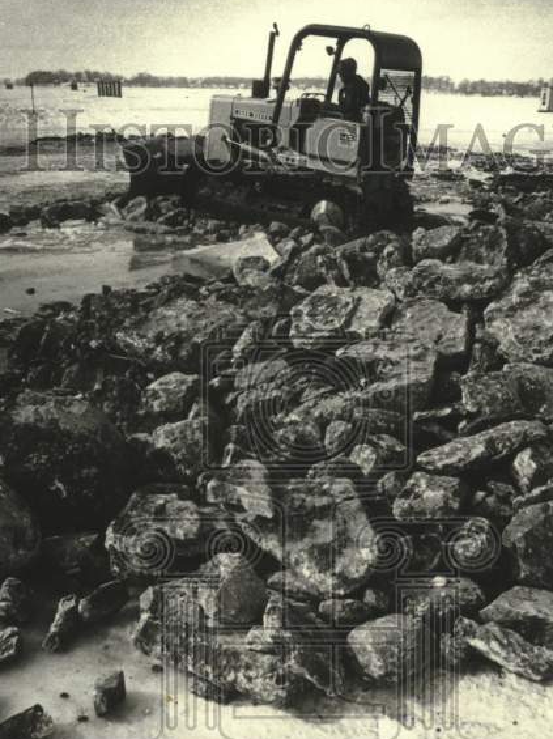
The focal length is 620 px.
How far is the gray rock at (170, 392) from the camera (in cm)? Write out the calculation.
Opposite edges: (142, 394), (197, 394)
True span ≈ 30.5 cm
Apparent span = 197 − 142 = 55 px
Distance = focal length × true span ÷ apparent span = 620 × 30.5 ÷ 55 = 343.8 cm
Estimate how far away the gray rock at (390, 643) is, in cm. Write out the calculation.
Opposite edges: (346, 642), (424, 642)
True span ≈ 30.5 cm
Apparent span = 424 − 346 = 78 px
Distance = focal length × true span ÷ apparent span = 620 × 30.5 ÷ 78 = 242.4 cm
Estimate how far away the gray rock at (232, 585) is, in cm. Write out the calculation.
Opposite edges: (232, 552), (232, 629)
True span ≈ 31.8 cm
Apparent span = 629 − 552 = 77 px
Distance = focal length × true span ÷ apparent span = 620 × 31.8 ÷ 77 = 256.1 cm
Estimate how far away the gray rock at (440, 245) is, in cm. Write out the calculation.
Opposite edges: (411, 243), (462, 240)
True span ≈ 32.8 cm
Apparent span = √((462 − 411)² + (243 − 240)²) = 51 px
Distance = focal length × true span ÷ apparent span = 620 × 32.8 ÷ 51 = 398.7 cm
